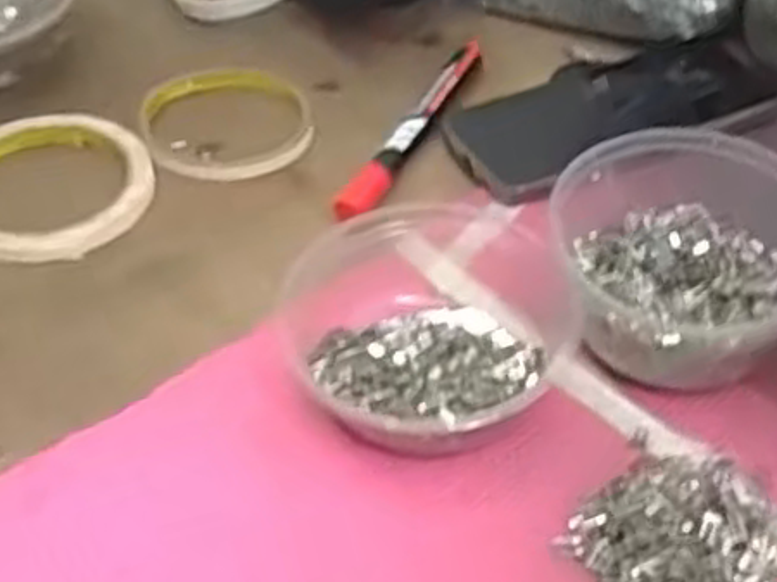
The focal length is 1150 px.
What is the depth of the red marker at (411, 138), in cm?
58.2
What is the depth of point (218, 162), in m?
0.585
